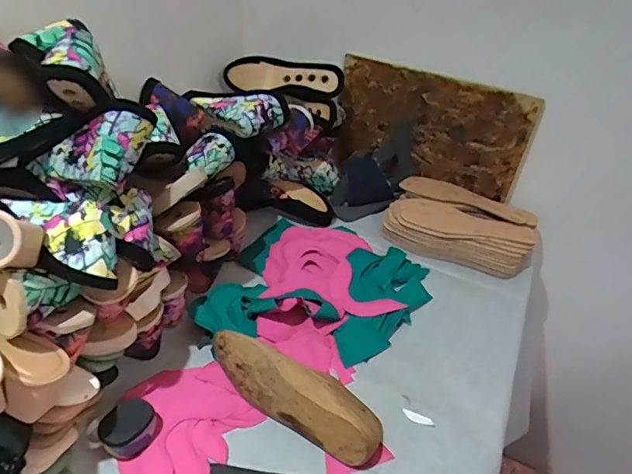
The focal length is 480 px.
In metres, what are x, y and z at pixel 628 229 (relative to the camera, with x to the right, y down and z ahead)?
(0.634, -0.015, 0.974)

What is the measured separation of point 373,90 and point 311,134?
185mm

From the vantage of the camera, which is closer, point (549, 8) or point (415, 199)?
point (549, 8)

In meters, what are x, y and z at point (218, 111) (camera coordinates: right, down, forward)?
(-0.161, -0.207, 0.790)

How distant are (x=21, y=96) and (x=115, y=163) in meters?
0.14

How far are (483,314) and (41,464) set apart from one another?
2.037 feet

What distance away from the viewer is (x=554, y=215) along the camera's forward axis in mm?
1047

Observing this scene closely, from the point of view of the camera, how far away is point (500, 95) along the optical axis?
0.87 m

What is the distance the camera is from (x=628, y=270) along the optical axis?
112.6cm

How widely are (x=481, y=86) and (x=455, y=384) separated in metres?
0.55

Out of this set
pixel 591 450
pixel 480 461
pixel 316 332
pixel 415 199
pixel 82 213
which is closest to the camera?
pixel 82 213

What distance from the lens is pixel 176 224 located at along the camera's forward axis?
2.069ft

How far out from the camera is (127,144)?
1.743 feet

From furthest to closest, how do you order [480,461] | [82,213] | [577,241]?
[577,241] → [480,461] → [82,213]

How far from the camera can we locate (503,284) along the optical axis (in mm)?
819

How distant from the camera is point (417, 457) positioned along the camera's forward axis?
1.898 feet

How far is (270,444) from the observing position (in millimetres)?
582

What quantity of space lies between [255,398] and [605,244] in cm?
87.3

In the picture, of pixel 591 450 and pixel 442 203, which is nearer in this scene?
pixel 442 203

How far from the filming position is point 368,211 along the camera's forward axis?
3.160 feet

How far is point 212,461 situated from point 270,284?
30.4 centimetres

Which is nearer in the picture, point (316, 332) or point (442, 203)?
point (316, 332)

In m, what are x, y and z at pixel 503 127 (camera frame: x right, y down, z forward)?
(0.345, -0.203, 0.884)
